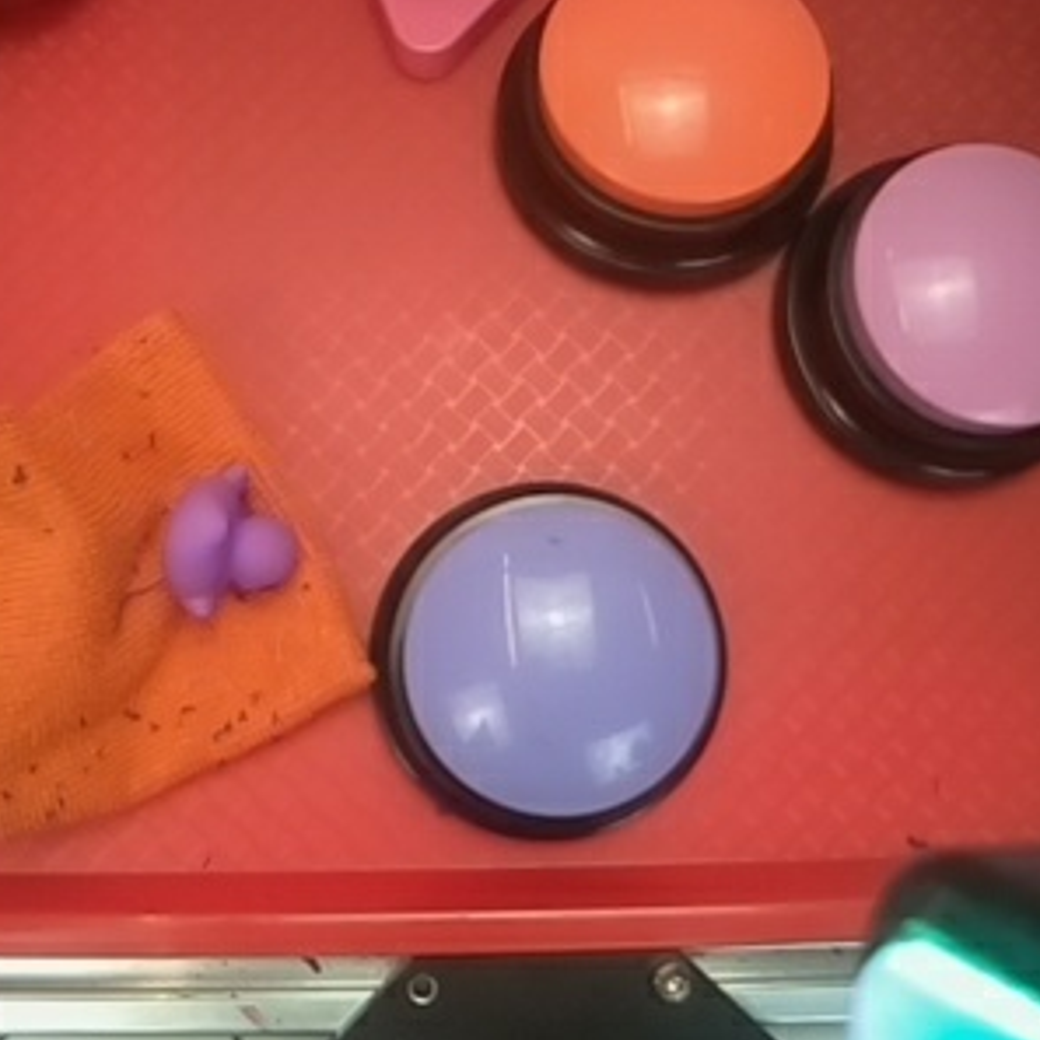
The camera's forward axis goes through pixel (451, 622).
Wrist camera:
Tell me the coordinates of the purple button in the camera's frame of reference, where the axes are x right, y down, z forward, in inches. (0.9, 0.3, 10.0)
